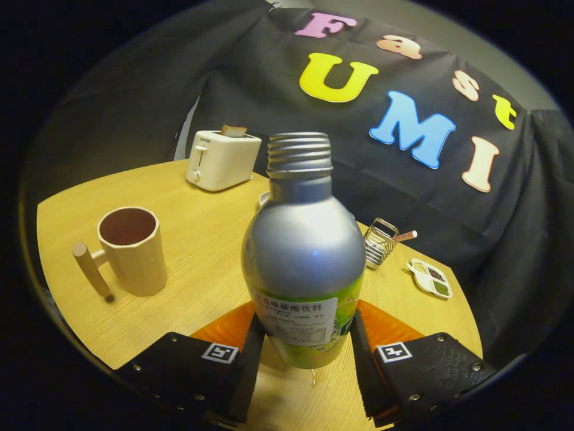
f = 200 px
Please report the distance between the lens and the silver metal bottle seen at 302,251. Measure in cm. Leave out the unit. 7.4
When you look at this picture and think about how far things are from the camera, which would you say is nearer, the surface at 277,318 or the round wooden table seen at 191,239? surface at 277,318
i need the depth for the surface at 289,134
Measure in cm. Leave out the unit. 7.6
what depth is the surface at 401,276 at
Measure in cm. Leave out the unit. 39.8
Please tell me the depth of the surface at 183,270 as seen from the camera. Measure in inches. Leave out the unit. 10.4
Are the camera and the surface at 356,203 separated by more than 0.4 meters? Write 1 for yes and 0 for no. 1
